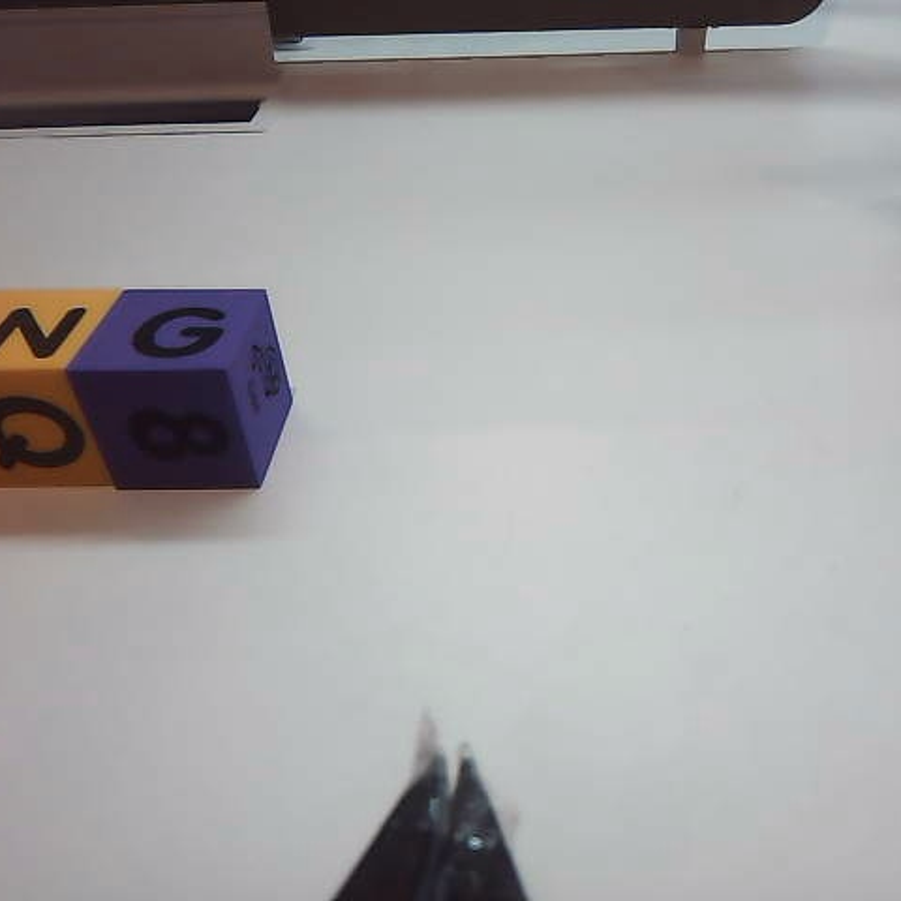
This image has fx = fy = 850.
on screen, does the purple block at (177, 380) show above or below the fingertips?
above
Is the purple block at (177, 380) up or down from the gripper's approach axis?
down
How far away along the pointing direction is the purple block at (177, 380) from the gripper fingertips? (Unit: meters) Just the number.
0.18
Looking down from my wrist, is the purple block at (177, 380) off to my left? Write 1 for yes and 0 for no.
1
